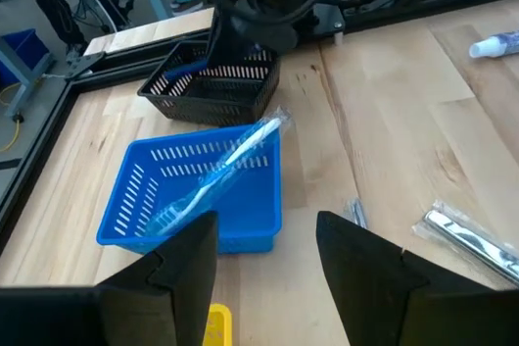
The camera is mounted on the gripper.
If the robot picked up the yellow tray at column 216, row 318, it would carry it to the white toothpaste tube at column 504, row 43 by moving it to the right in the frame.
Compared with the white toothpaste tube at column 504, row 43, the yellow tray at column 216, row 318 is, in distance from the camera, closer.
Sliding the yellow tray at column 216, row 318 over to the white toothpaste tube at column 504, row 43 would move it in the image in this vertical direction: up.
